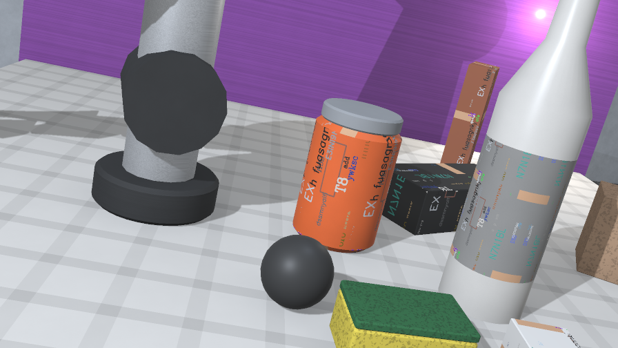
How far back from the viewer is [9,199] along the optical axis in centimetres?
56.3

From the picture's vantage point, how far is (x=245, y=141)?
92.2cm

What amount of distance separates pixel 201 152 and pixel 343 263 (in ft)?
1.008

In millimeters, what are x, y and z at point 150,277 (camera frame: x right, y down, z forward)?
(-123, 79, 488)

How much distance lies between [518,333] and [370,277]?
0.497 feet

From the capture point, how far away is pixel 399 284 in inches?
22.60

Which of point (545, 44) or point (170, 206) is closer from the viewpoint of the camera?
point (545, 44)

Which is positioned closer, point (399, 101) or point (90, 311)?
point (90, 311)

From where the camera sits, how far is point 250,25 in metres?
1.121

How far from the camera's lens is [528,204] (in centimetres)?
51.0

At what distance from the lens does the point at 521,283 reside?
535mm

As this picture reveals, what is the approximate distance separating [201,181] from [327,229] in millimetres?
131

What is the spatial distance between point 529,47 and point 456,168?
0.460 m

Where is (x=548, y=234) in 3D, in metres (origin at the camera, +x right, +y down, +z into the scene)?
(0.201, 0.051, 0.531)

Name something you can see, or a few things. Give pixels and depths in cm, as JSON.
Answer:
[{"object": "ball", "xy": [296, 272], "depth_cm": 46.0}, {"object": "sponge", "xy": [399, 318], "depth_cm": 42.7}, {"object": "box", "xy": [470, 113], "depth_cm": 89.0}, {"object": "jar", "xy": [347, 175], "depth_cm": 58.4}]

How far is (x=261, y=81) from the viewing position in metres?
1.152

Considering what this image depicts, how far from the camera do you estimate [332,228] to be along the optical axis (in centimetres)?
60.0
